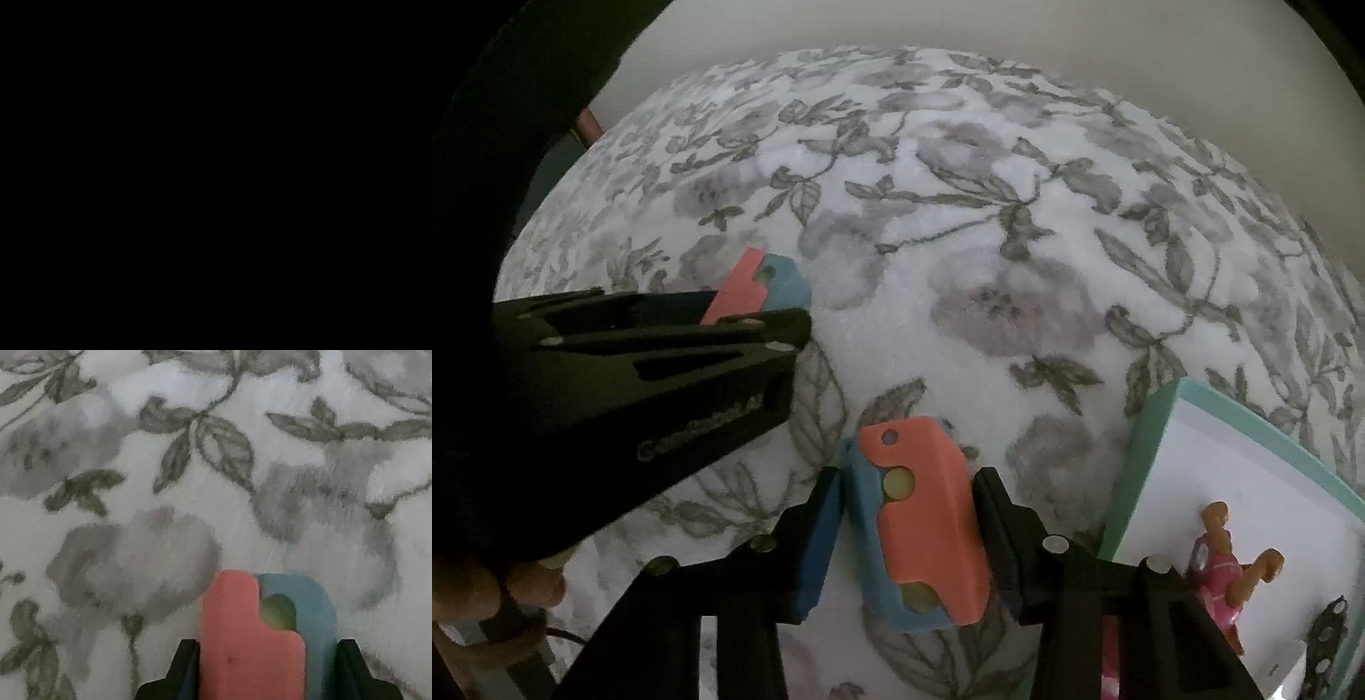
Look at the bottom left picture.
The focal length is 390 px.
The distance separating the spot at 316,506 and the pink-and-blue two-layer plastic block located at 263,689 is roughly 7.3 cm.
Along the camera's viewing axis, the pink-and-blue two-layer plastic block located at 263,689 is 9.9 cm out.
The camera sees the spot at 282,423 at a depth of 15.7 cm.
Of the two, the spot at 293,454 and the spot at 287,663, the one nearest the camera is the spot at 287,663.
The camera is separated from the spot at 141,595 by 13.5 cm.
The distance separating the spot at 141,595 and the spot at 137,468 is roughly 5.3 cm.
